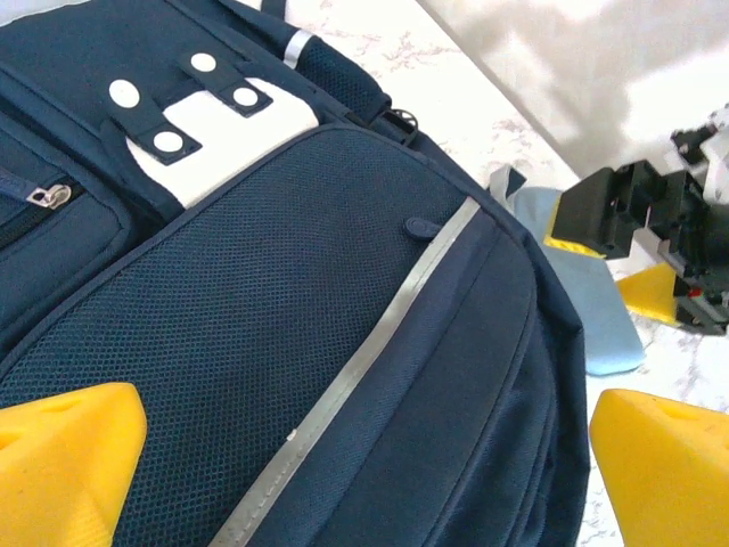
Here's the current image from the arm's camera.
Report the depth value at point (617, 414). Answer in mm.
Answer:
roughly 85 mm
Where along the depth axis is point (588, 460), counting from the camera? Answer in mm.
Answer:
roughly 206 mm
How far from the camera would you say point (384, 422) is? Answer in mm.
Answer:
roughly 156 mm
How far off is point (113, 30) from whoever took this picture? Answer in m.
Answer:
roughly 0.259 m
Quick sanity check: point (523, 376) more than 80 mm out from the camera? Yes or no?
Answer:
yes
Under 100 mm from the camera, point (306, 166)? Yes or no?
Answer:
no
